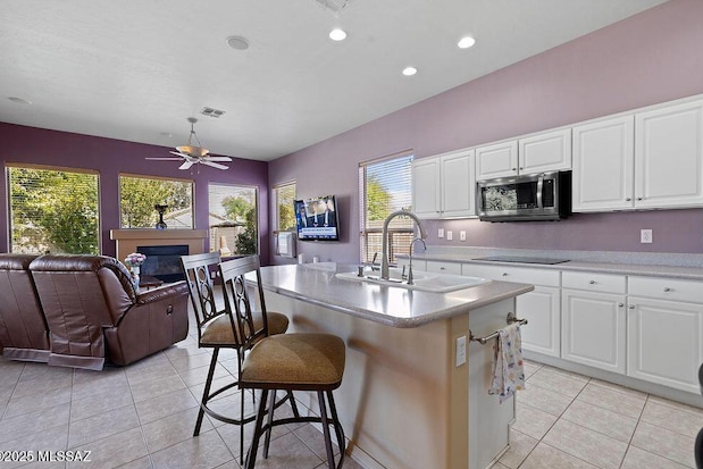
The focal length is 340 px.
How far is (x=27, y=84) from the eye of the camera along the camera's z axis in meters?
3.92

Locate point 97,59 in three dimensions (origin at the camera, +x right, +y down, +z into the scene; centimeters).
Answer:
(-254, -175, 338)

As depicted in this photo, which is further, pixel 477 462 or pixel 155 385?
pixel 155 385

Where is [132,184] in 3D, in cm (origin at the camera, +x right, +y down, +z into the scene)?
(-413, -94, 637)

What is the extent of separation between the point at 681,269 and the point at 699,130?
1001mm

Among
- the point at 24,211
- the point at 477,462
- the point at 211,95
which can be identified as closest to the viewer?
the point at 477,462

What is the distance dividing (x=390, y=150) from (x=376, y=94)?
2.98 ft

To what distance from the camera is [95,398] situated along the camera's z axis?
2.54 metres

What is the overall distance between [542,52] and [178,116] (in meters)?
4.75

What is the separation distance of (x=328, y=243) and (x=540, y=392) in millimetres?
4336

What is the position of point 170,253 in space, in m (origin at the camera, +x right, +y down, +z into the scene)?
(-3.53, 0.38, 6.59)

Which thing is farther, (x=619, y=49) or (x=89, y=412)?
(x=619, y=49)

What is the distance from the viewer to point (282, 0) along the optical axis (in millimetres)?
2592

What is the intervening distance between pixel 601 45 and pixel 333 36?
2393 mm

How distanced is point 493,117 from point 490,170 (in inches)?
26.8

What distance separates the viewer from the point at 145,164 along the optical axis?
6.44 m

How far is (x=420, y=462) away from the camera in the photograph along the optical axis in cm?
152

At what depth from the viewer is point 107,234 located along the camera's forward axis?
19.8ft

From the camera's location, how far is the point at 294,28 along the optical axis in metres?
2.95

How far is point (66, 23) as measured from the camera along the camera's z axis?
283cm

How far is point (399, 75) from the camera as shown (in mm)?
3802

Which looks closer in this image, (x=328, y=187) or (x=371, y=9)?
(x=371, y=9)

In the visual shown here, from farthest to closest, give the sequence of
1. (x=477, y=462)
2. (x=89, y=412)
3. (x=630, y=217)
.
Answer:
(x=630, y=217), (x=89, y=412), (x=477, y=462)
